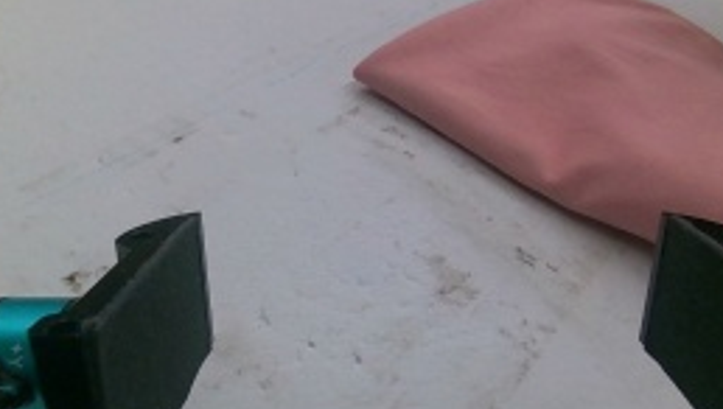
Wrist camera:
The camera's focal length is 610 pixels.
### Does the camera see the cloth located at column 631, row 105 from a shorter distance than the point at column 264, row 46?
yes

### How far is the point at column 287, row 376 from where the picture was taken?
6.5 in

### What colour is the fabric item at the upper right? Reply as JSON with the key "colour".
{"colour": "pink"}

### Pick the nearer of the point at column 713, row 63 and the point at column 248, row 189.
the point at column 248, row 189

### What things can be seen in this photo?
A piece of fabric, two gripper jaws, part of a teal piece at the edge and a stained pale surface.

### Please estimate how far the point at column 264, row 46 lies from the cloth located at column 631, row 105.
6.7 in

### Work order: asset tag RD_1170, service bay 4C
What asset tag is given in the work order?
RD_1170

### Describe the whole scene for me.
A gripper with two dark jaws is held open over a pale surface marked with smudges and specks. A soft fabric item lies at the upper right, and part of a teal piece shows at the lower left edge beside one jaw.

